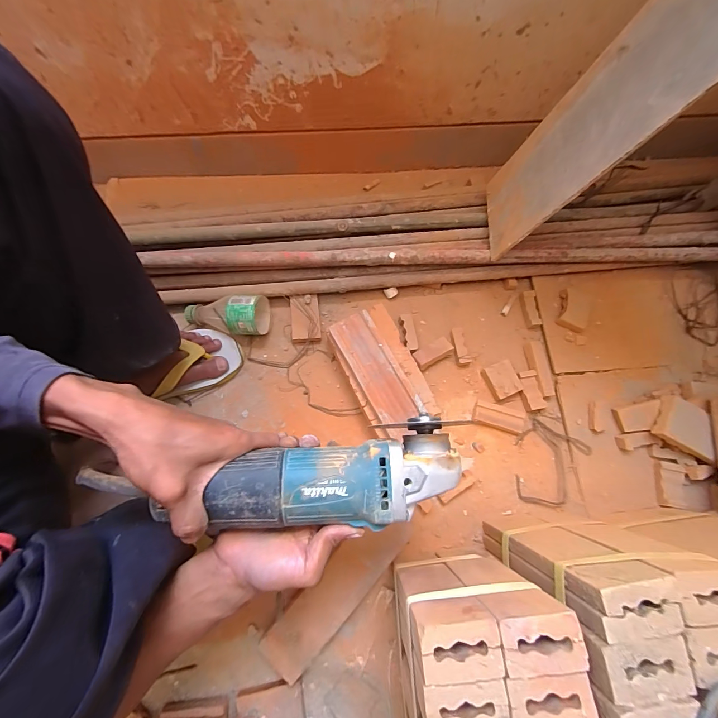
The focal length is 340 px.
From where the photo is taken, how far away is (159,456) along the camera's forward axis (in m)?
0.24

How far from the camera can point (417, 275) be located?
558 mm

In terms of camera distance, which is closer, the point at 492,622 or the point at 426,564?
the point at 492,622

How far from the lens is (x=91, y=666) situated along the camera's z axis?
15.8cm

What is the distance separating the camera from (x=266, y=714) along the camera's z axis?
0.41 meters

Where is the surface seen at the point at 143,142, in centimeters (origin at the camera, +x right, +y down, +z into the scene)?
(-35.0, -35.2, 55.5)

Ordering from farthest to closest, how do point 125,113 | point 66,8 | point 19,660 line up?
point 125,113
point 66,8
point 19,660

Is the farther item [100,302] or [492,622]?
[100,302]

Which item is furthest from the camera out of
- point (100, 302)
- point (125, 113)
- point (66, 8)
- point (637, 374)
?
point (637, 374)

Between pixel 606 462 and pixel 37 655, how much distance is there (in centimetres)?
63.5

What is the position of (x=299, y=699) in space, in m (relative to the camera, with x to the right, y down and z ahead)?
(-0.073, 0.418, 0.420)

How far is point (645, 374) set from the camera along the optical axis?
558 mm

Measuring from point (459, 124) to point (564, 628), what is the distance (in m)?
0.68

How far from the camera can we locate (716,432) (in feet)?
1.58

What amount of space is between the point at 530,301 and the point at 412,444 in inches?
16.17

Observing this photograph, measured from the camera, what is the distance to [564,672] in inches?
10.06

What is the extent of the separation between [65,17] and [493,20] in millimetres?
519

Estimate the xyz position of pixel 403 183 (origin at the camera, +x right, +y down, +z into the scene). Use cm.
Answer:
(8.1, -32.0, 62.4)

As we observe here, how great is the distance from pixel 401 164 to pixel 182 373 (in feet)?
1.76

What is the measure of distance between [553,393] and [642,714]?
37.0 cm

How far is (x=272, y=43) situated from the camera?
43.9 cm

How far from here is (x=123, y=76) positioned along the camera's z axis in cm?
46.3

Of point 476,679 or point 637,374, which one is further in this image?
point 637,374
